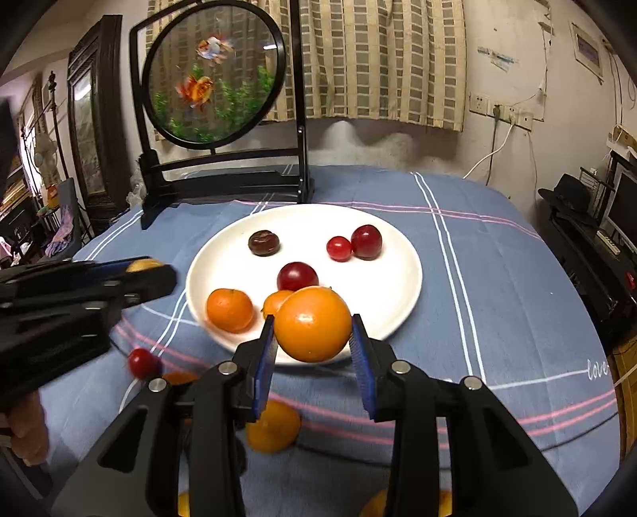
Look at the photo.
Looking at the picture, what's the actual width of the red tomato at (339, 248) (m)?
Maybe 0.030 m.
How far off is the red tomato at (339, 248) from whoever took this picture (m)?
Estimated at 0.286 m.
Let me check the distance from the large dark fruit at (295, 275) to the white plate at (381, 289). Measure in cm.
9.5 cm
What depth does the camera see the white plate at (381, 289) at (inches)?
10.0 in or so.
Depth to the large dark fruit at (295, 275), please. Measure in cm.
Its depth is about 22.7 cm.
